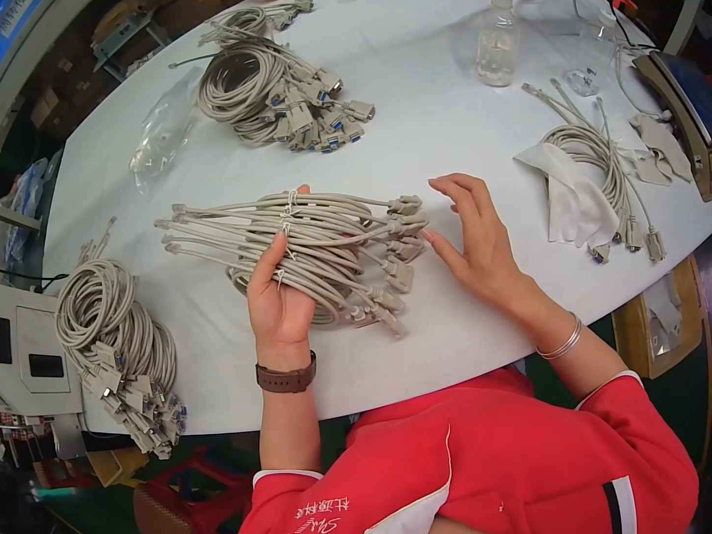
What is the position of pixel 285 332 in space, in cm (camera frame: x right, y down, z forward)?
(-6.9, 6.4, 28.6)

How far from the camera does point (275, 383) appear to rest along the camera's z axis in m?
0.289

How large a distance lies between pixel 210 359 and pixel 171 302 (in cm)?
12.9

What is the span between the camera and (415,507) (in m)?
0.148

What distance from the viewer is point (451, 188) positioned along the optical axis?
28.7 centimetres

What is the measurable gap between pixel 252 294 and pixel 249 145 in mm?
328

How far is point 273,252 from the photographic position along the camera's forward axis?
0.272 m

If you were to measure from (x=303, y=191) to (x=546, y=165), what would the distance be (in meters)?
0.323

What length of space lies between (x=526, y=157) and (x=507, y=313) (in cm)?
22.4

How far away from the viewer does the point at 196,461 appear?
0.879 metres

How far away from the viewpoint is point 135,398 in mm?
315

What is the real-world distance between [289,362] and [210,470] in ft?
3.171

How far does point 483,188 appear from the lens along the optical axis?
0.289 metres

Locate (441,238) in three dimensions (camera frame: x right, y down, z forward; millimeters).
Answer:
(92, -30, 314)

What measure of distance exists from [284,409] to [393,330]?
0.153 m

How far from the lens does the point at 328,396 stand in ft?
1.219

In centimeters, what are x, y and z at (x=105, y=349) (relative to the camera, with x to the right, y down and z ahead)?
(-33.7, 11.4, 29.2)

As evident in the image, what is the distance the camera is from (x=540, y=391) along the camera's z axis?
438 mm
